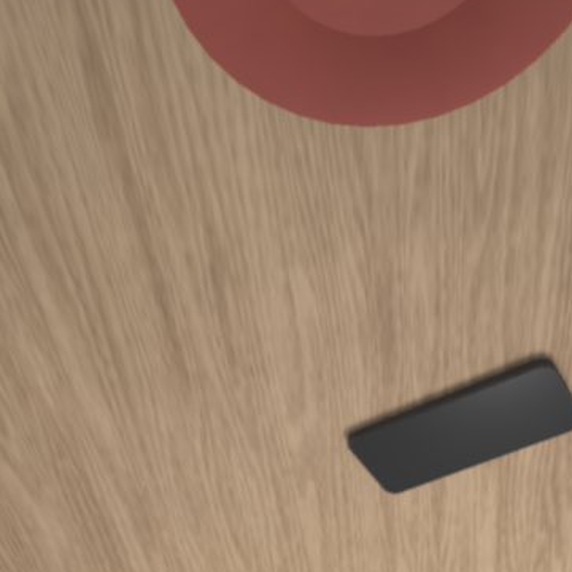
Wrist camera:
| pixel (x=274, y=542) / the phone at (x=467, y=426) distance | 21 centimetres |
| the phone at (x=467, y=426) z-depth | 56 centimetres |
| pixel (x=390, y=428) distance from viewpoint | 56 centimetres |
